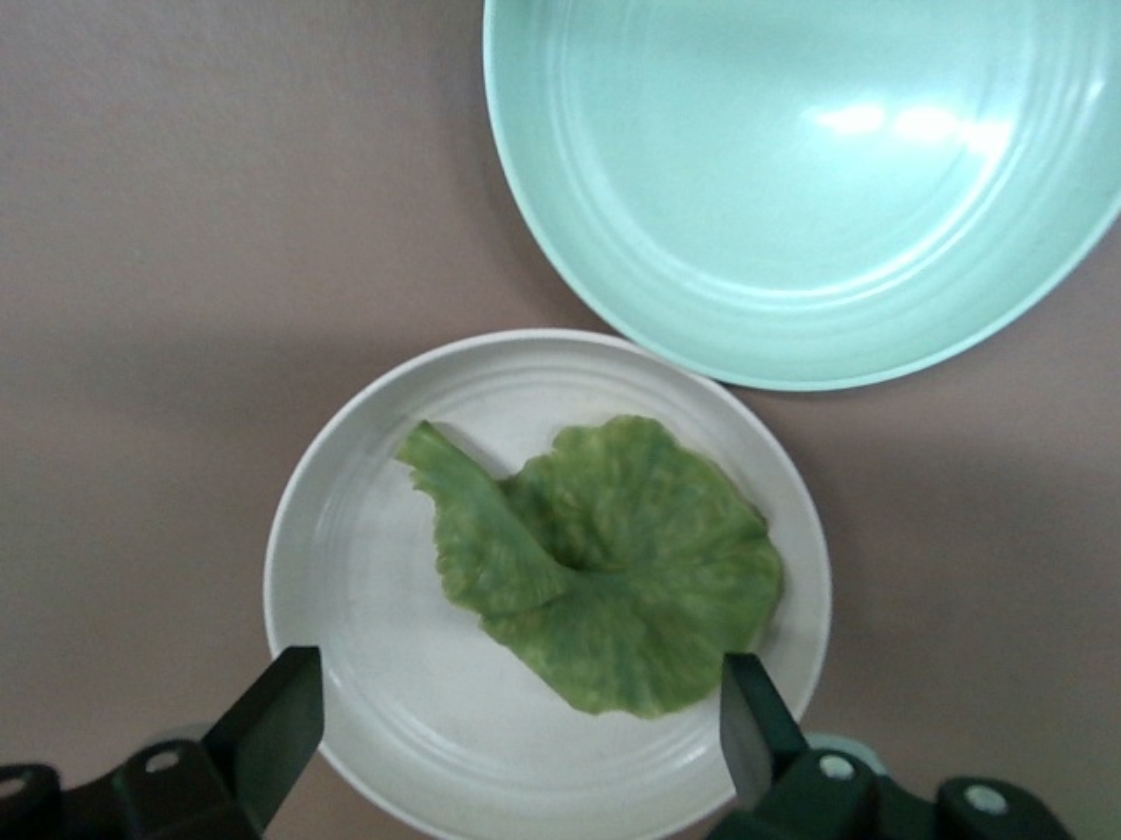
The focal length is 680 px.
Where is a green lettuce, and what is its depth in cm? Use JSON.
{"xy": [617, 560], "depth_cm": 23.8}
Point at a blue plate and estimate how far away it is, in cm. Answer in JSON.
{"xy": [799, 193], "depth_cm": 21.4}
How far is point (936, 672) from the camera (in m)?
0.26
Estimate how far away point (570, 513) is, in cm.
23.6
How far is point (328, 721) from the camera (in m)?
0.24
